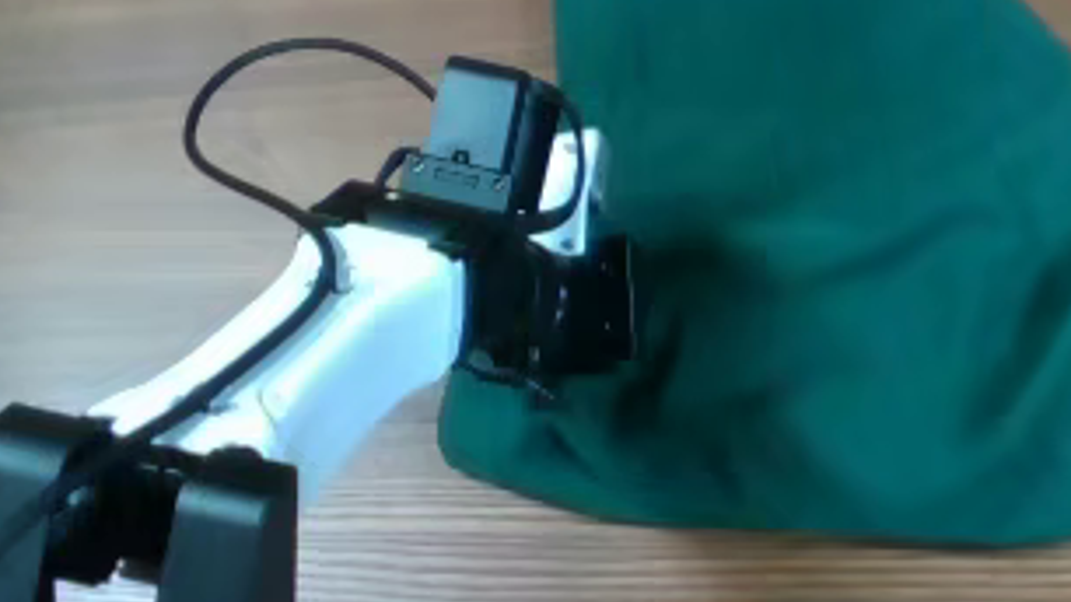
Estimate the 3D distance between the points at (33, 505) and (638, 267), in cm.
40.0
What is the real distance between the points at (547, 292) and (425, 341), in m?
0.159
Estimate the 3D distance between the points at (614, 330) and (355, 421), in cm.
25.3
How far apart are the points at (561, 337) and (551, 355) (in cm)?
1.6
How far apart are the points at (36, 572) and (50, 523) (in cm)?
1.5
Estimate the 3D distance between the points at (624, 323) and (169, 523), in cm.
34.6
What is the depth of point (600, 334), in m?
0.814
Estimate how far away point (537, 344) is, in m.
0.790
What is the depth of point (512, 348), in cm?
78.1
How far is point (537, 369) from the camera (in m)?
0.825
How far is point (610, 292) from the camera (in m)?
0.814
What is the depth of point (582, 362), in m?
0.815
